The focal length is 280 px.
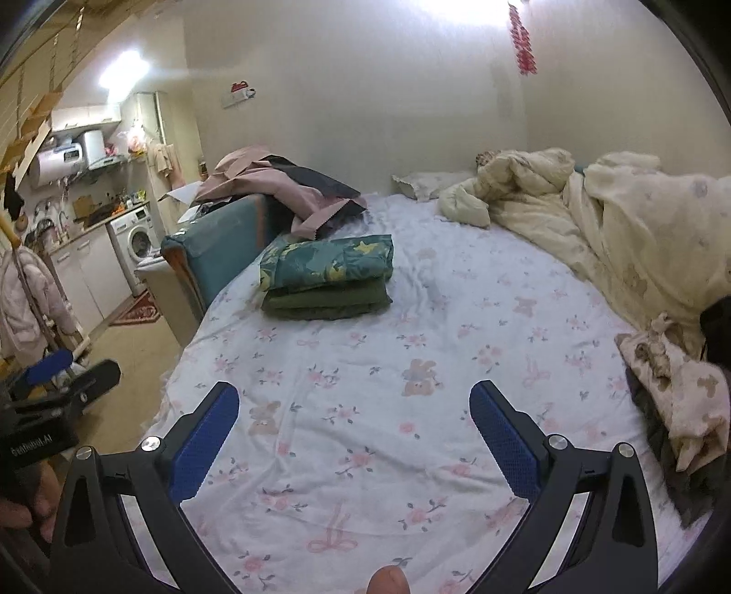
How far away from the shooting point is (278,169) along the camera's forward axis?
1.06m

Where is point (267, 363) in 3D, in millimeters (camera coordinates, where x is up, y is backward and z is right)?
(-104, -467, -152)

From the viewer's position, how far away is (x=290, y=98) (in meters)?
1.30

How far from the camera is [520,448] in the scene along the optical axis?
0.07 m

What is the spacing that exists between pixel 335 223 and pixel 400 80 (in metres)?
1.08

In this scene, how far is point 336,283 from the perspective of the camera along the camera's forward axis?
562 mm

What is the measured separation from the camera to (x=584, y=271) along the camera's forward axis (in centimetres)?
50.7

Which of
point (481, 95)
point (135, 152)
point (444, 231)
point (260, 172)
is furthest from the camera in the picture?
point (135, 152)

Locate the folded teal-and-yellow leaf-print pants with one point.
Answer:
[327, 262]

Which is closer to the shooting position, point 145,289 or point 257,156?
point 257,156

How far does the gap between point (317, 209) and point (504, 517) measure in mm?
1006

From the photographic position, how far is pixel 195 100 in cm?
125.0

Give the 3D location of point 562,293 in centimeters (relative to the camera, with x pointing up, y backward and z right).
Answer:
(2.3, -48.5, 44.6)

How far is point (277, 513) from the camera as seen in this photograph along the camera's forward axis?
0.24 meters

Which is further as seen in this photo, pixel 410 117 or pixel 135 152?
pixel 135 152

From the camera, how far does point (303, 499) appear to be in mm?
256

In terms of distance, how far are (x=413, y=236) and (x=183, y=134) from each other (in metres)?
3.36

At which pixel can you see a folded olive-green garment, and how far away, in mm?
(327, 301), 549 mm

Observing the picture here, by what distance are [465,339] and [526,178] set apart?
732mm
